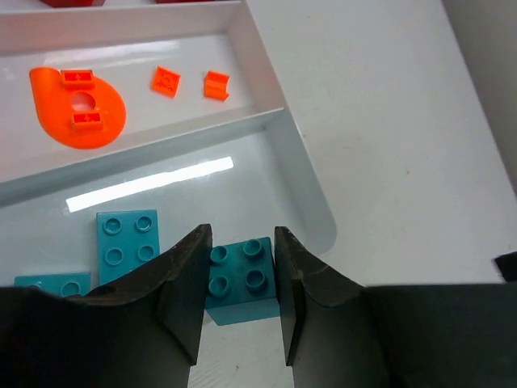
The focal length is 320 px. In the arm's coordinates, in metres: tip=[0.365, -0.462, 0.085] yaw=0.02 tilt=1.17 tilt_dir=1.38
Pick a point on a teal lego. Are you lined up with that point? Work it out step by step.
Teal lego: pixel (241, 295)
Spot straight below the gripper: (247, 232)
Gap right in the image ≈ -0.009 m
Gap up in the image ≈ -0.028 m
Image right, in the arm's axes = (cos(yaw), sin(yaw)) = (cos(0.02), sin(0.02)) = (1.000, 0.020)
Image up, in the arm's axes = (-sin(yaw), cos(yaw)) = (-0.020, 1.000)
Move = gap right * image right + gap up * image up = -0.009 * (1.000, 0.020) + (-0.028) * (-0.020, 1.000) = (-0.008, -0.028) m
Target = tip + move = (0.365, -0.462) + (-0.008, -0.028) = (0.357, -0.490) m
Length of the move = sqrt((-0.008)^2 + (-0.028)^2) = 0.029 m
Lined up (within 0.02 m)? 0.029 >= 0.02, so no
